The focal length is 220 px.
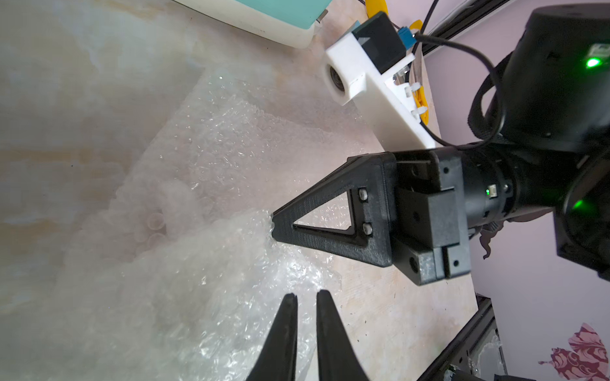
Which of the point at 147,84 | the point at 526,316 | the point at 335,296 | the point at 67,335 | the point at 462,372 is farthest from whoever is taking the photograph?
the point at 526,316

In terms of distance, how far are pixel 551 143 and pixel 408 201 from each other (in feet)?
0.279

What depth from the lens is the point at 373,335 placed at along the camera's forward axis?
33.2cm

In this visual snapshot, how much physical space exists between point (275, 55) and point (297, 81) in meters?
0.046

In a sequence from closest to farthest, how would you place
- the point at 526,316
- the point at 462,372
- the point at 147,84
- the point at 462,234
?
1. the point at 462,234
2. the point at 147,84
3. the point at 462,372
4. the point at 526,316

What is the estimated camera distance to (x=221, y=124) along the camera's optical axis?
0.244 meters

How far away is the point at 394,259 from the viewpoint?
140mm

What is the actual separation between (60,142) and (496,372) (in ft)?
2.967

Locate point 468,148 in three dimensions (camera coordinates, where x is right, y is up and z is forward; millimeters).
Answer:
(109, 27, 147)

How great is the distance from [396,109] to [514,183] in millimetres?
87

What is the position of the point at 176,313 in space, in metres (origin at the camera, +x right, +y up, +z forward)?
(-0.112, -0.100, 0.191)

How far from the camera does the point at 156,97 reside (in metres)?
0.208

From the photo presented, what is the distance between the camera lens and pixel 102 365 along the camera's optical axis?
16.1 cm

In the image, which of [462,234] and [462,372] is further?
[462,372]

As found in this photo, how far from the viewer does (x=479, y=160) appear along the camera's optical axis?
0.142 m

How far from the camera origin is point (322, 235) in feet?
0.484

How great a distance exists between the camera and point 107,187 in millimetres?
177

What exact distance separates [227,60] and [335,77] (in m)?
0.181

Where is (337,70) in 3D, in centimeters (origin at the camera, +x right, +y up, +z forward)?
(2.0, 7.0, 13.4)

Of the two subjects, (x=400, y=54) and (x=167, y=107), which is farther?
(x=167, y=107)

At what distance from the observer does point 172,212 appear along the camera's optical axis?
0.202 metres

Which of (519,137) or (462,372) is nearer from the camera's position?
(519,137)

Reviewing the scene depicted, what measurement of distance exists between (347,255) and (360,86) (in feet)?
0.336
